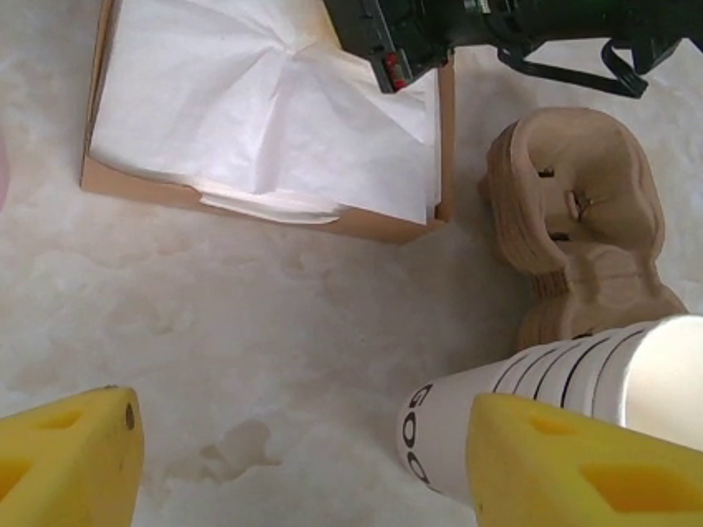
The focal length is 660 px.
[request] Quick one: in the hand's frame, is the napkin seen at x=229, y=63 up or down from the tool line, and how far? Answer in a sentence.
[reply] The TCP, moving up or down in the end effector's frame to center on the napkin seen at x=229, y=63, needs to go 30 mm down.
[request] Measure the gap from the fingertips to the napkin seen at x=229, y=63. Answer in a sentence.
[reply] From the fingertips, the distance to the napkin seen at x=229, y=63 comes to 302 mm.
